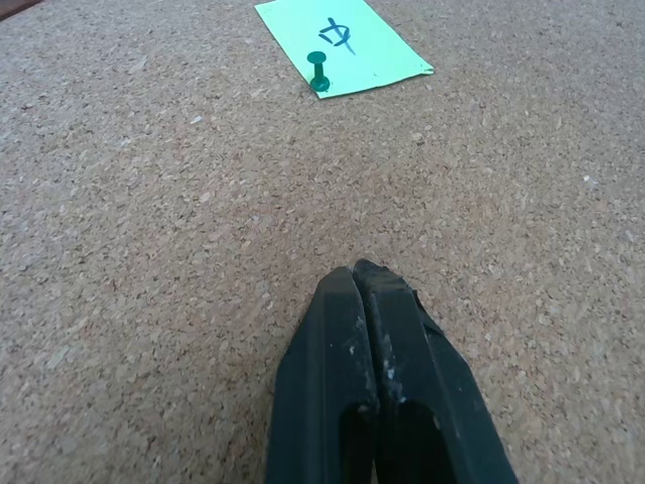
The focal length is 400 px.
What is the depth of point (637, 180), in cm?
13.1
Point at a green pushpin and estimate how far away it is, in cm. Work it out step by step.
Location: (317, 74)
Edge pixels: (317, 51), (320, 90)
Span in the image = sqrt((320 - 317)^2 + (90 - 51)^2) = 39 px
Actual span ≈ 1.3 cm
Distance from the camera = focal length * actual span / span in the image = 400 * 1.3 / 39 = 13.3 cm
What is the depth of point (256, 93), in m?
0.145
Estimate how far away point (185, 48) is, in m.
0.159
